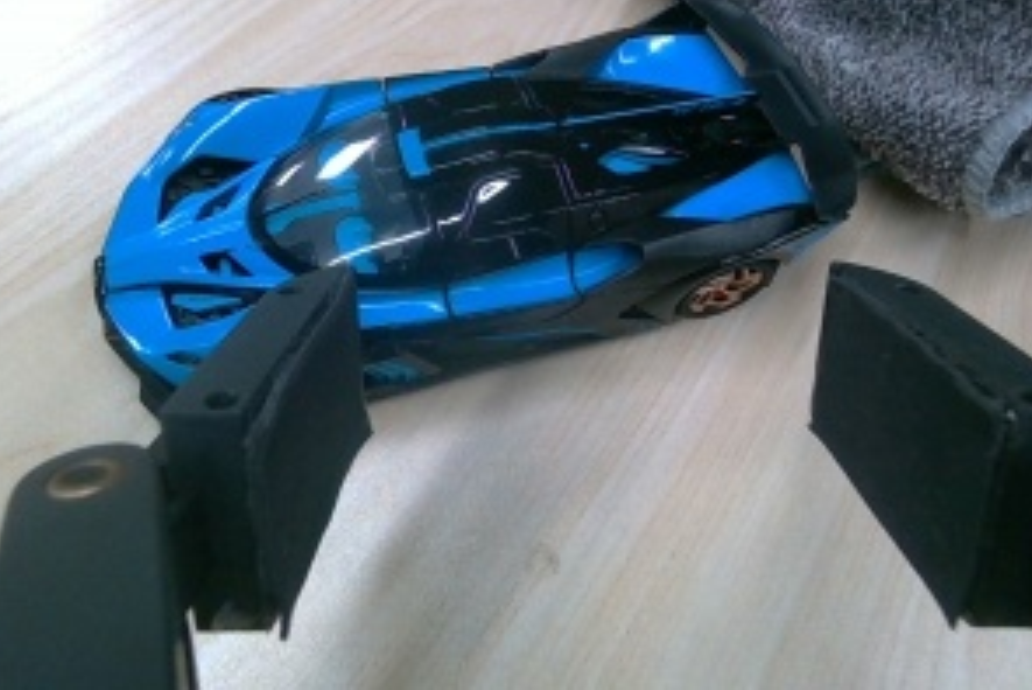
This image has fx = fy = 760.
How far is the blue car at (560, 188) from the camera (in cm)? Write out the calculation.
Physical size: about 15.0 cm
Edge pixels: (98, 285), (838, 131)
Size in pixels = sqrt((838 - 98)^2 + (285 - 131)^2) = 756 px
Depth = focal length * physical size / size in pixels = 760 * 15.0 / 756 = 15.1 cm
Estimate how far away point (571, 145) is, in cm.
15.2
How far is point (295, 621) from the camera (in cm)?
13.2
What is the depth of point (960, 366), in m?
0.075
